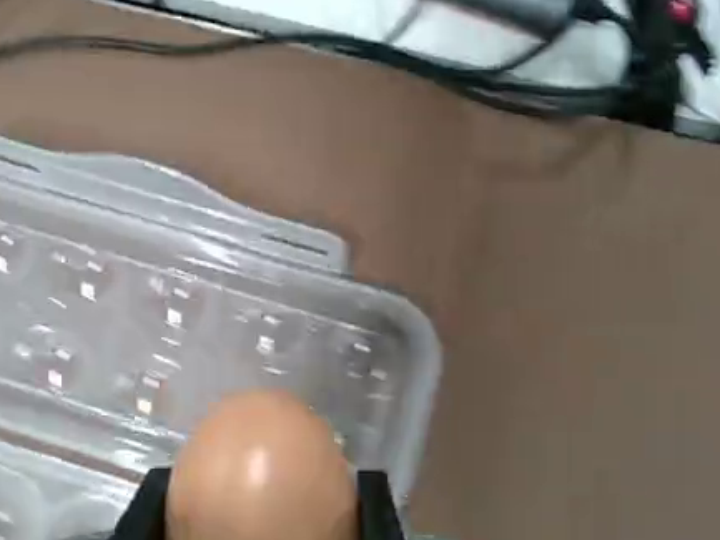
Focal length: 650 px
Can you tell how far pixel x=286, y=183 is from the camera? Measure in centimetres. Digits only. 32.9
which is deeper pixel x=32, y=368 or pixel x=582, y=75 pixel x=582, y=75
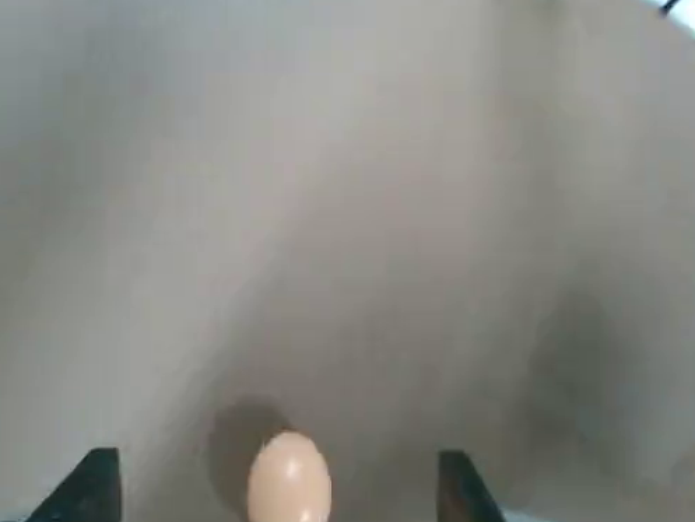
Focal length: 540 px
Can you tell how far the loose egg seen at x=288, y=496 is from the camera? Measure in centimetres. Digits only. 24.3
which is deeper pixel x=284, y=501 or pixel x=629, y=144 pixel x=629, y=144
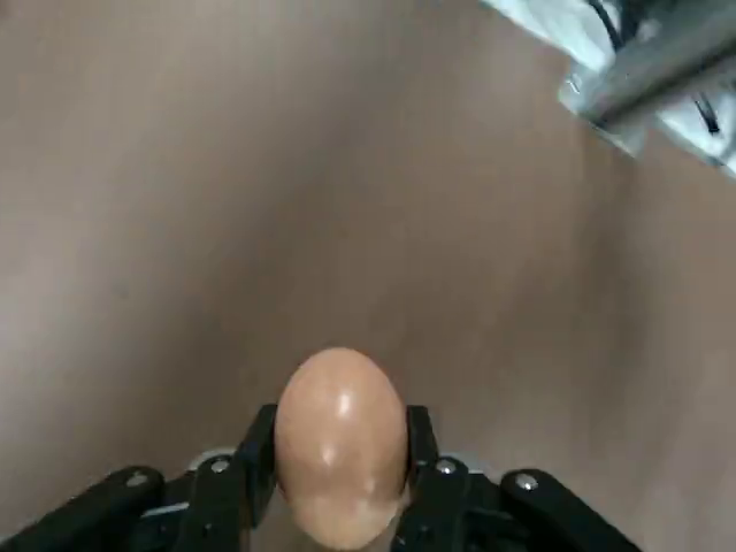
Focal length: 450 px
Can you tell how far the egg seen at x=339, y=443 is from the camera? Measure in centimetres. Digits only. 12.6
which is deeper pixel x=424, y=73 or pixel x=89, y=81 pixel x=424, y=73
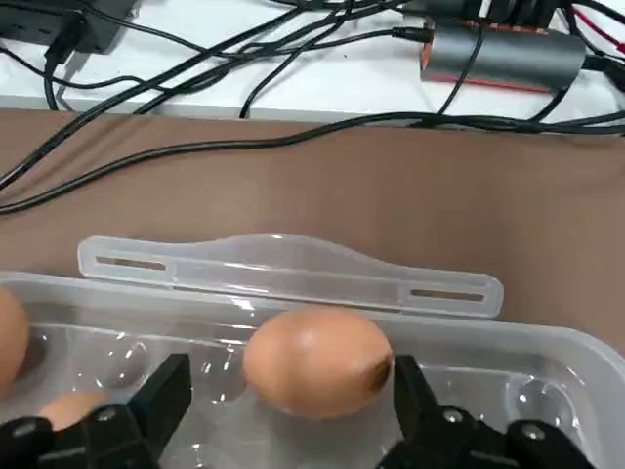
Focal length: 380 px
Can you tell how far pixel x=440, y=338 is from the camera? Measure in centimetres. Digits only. 17.8
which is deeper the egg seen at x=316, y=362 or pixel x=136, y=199 pixel x=136, y=199
